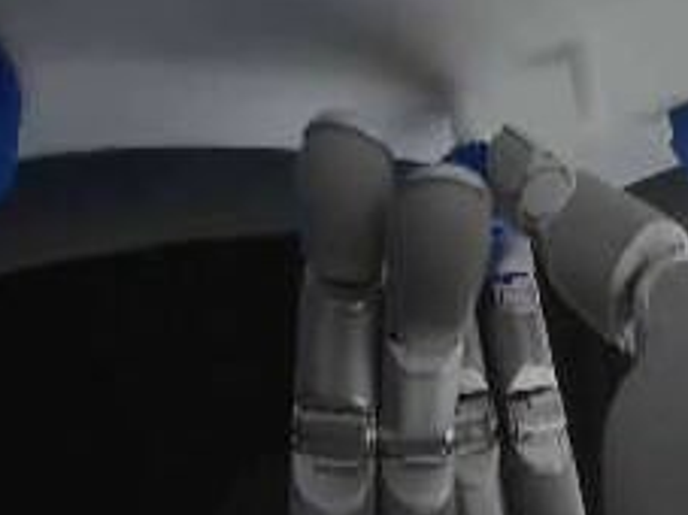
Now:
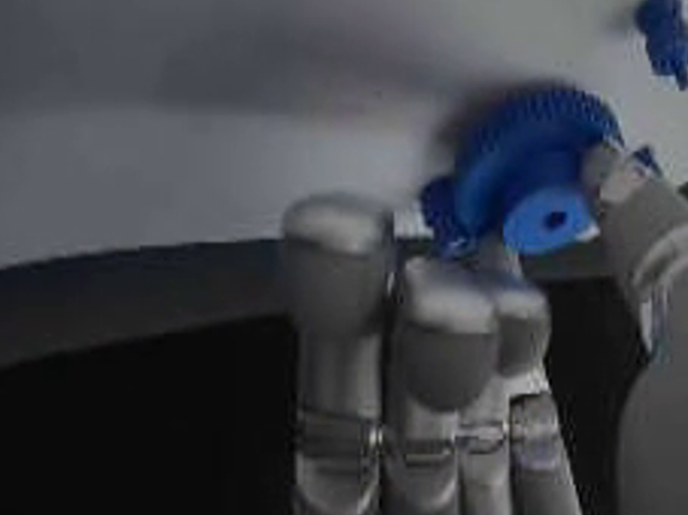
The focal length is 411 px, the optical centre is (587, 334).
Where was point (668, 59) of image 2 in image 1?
out of view
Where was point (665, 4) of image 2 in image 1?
out of view
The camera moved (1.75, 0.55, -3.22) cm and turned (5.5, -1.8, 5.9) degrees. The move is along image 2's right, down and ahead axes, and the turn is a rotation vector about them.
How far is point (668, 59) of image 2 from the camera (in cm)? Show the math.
Match in image 1: out of view, so can't triangulate
Depth ≈ 9.6 cm
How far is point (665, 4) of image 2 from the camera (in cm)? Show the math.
Match in image 1: out of view, so can't triangulate
Depth ≈ 9.3 cm
